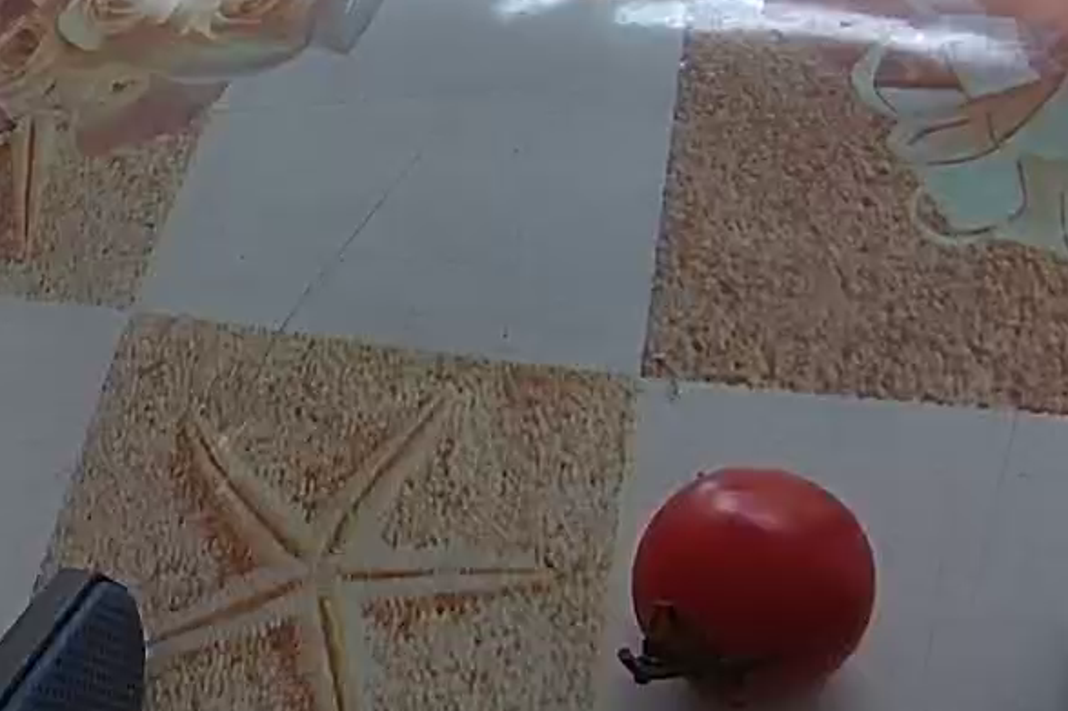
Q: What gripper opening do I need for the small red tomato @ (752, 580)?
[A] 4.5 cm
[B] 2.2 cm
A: B
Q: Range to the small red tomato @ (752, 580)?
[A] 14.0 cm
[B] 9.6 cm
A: B
